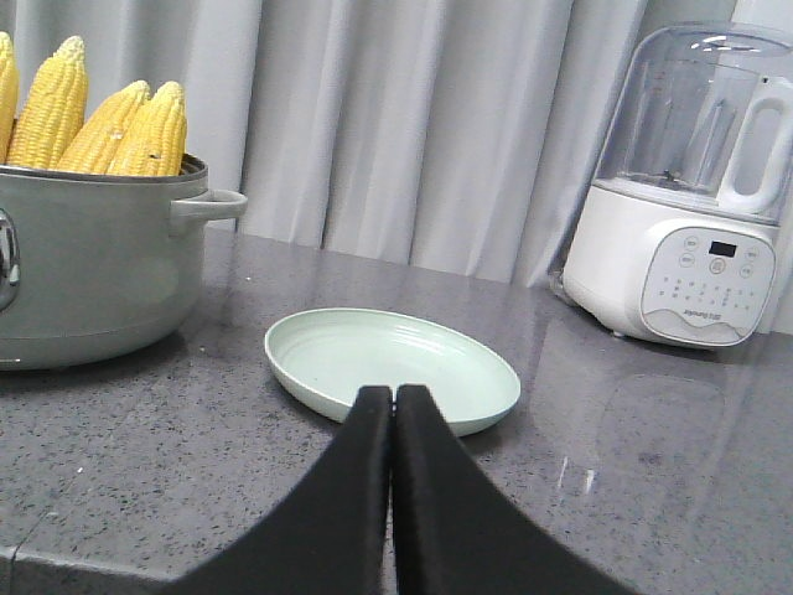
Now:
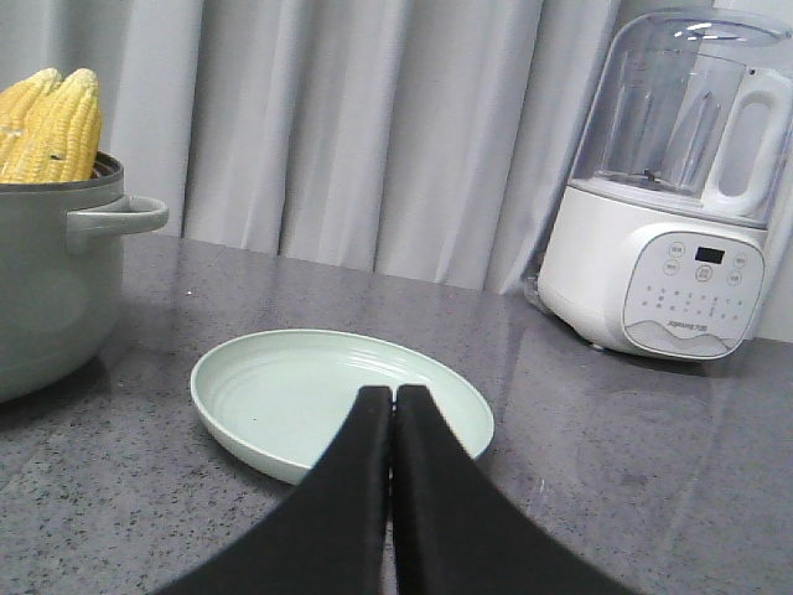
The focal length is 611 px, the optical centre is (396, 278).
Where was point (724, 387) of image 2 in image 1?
[737, 373]
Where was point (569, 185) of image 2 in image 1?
[593, 184]
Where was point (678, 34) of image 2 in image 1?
[695, 45]
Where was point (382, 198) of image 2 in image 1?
[418, 197]
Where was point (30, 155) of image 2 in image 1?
[133, 154]
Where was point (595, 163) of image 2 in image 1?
[618, 164]
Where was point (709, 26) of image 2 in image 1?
[724, 38]
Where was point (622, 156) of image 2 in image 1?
[643, 158]
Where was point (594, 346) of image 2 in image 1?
[614, 333]
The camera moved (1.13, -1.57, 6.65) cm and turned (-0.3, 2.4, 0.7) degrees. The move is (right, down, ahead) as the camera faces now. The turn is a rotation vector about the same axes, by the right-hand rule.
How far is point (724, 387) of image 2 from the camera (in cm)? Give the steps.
In image 1: (737, 373)
Lens distortion: small
Corrected for the turn = (737, 373) rotated by (0.3, -2.4, -0.7) degrees = (705, 364)
Parallax in y = 364 − 387 = -23 px
Pixels from centre = 364 − 278 = 86 px
Depth = (focal length × move down − pixels from centre × move ahead) / parallax = (611 × (-1.57) − 86 × 6.65) / (-23) = (-959.27 − 571.9) / (-23) = -1531.17 / (-23) = 66.6 cm
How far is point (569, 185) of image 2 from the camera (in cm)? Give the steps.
In image 1: (593, 184)
Lens distortion: small
Corrected for the turn = (593, 184) rotated by (0.3, -2.4, -0.7) degrees = (564, 180)
Parallax in x = 564 − 569 = -5 px, too small to triangulate
Estimated depth ≈ 75.0 cm
